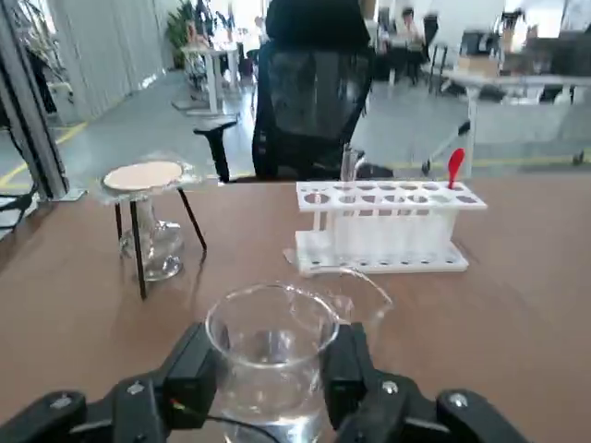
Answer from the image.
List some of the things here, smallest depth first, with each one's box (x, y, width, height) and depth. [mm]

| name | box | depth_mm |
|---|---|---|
| clear glass flask | [120, 198, 63, 83] | 428 |
| white test tube rack | [296, 181, 191, 92] | 443 |
| red plastic spoon | [448, 148, 16, 41] | 450 |
| black office chair | [194, 42, 181, 141] | 1413 |
| white desk | [442, 69, 149, 108] | 2298 |
| white desk | [182, 44, 56, 70] | 4215 |
| black office chair | [424, 14, 15, 47] | 5327 |
| green potted plant | [166, 0, 27, 69] | 5551 |
| white desk | [387, 35, 20, 13] | 5569 |

